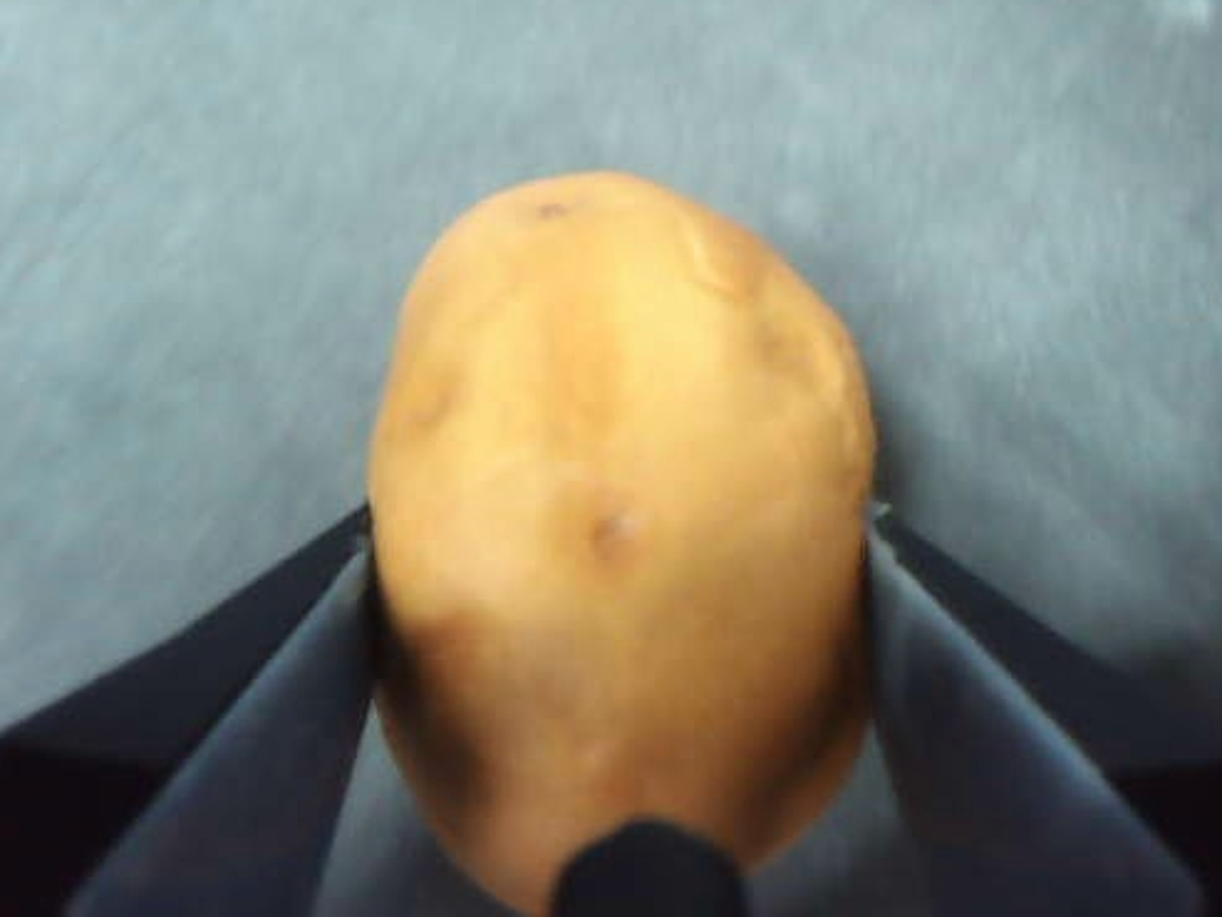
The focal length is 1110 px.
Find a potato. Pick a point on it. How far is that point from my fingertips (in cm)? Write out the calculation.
Where the fingertips would meet: at (633, 534), depth ≈ 13.4 cm
Potato: at (623, 459), depth ≈ 10.2 cm
Ahead = object depth - fingertip depth = 10.2 - 13.4 = -3.2 cm
Right of the fingertips ≈ -0.1 cm
Down from the fingertips ≈ -1.3 cm
Total distance = √(ahead² + right² + down²) = √((-3.2)² + (-0.1)² + (-1.3)²) = 3.5 cm
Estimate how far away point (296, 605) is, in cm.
10.1
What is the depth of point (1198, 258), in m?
0.188
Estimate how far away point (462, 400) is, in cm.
10.8
